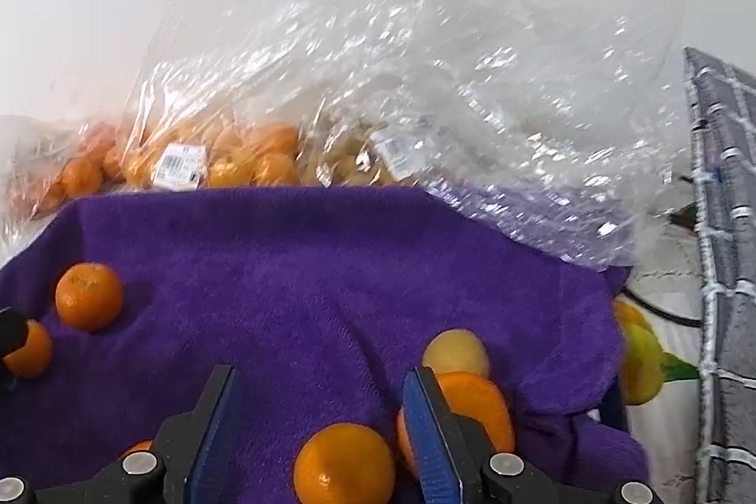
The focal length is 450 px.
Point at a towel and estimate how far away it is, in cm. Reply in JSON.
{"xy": [323, 294], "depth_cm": 23.0}
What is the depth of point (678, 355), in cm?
16.7
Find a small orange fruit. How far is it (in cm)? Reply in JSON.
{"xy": [343, 473], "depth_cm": 13.1}
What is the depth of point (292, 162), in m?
0.321
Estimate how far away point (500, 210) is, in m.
0.210
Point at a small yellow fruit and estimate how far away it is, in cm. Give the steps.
Position in the image: (453, 351)
Endpoints: (424, 351), (488, 354)
Size in pixels = √((488 − 424)² + (354 − 351)²) = 64 px
Actual size ≈ 2.5 cm
Distance = focal length × actual size / size in pixels = 450 × 2.5 / 64 = 17.6 cm
